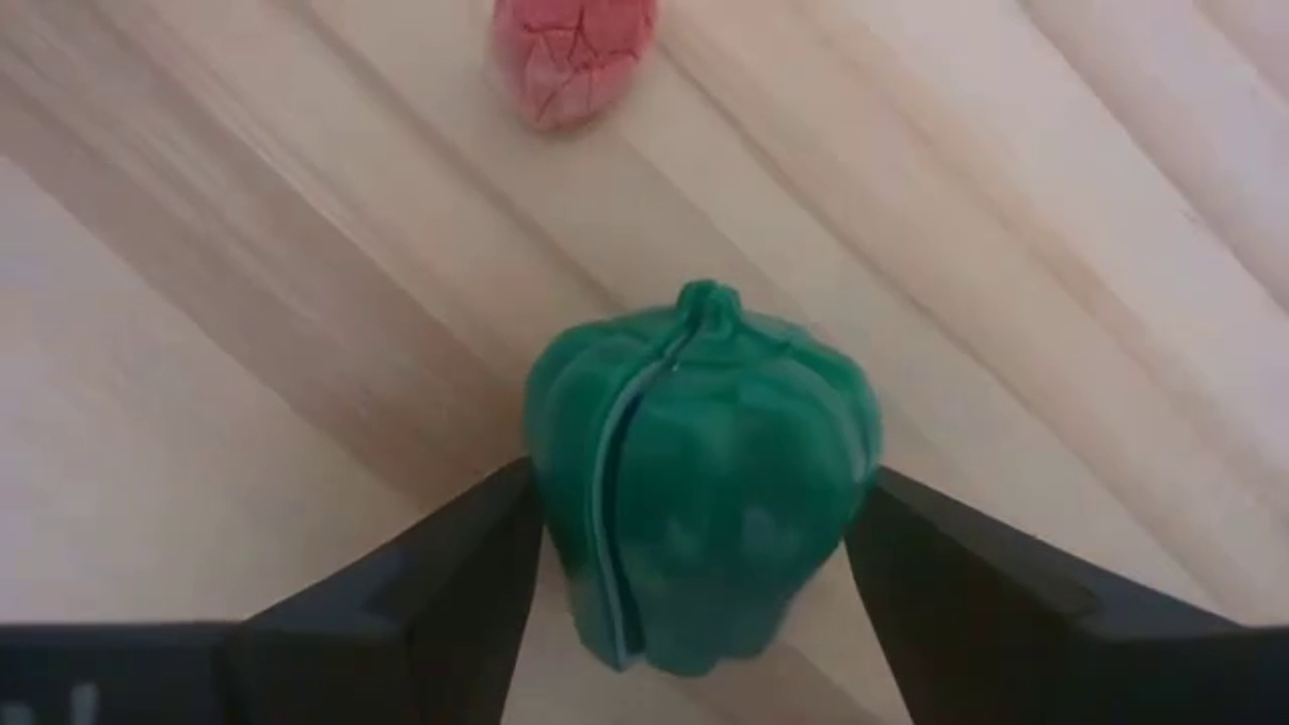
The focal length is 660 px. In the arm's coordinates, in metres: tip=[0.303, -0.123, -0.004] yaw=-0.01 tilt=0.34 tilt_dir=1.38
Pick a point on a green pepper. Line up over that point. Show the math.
Green pepper: at (697, 502)
Spot straight below the gripper: (702, 476)
Gap right in the picture ≈ -0.005 m
Gap up in the picture ≈ 0.003 m
Picture right, in the arm's axes = (cos(yaw), sin(yaw)) = (cos(-0.01), sin(-0.01)) = (1.000, -0.010)
Picture up, in the arm's axes = (-sin(yaw), cos(yaw)) = (0.010, 1.000)
Move = gap right * picture right + gap up * picture up = -0.005 * (1.000, -0.010) + 0.003 * (0.010, 1.000) = (-0.005, 0.003) m
New position = tip + move = (0.303, -0.123) + (-0.005, 0.003) = (0.298, -0.120) m
Length of the move = sqrt((-0.005)^2 + 0.003^2) = 0.006 m
Lined up before moving (within 0.02 m)? 0.006 < 0.02, so yes
